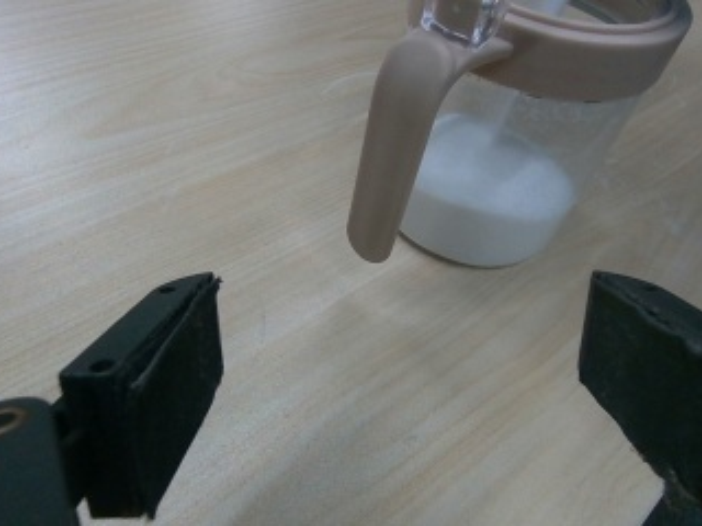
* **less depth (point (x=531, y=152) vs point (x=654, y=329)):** point (x=654, y=329)
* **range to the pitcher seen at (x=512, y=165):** 15.3 centimeters
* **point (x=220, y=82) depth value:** 25.1 centimeters
